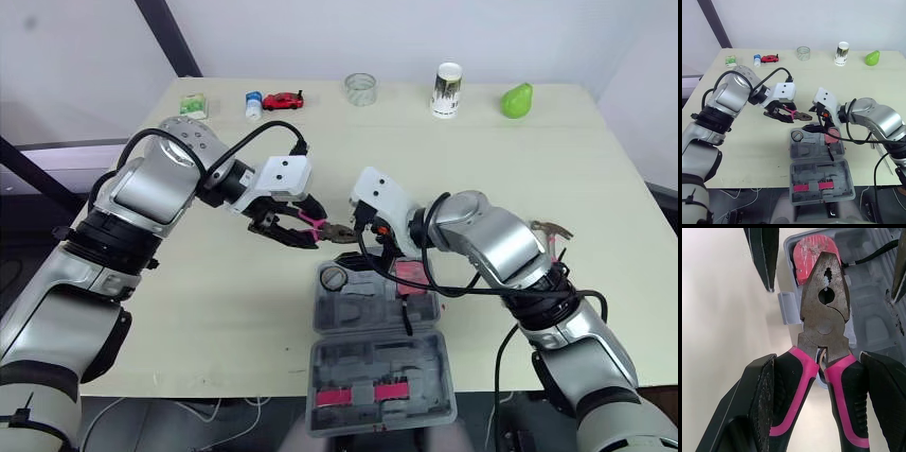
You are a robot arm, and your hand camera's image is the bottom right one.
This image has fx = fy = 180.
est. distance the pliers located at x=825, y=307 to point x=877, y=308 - 135 mm
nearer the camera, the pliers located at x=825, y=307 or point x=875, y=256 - the pliers located at x=825, y=307
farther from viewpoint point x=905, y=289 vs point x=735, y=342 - point x=735, y=342
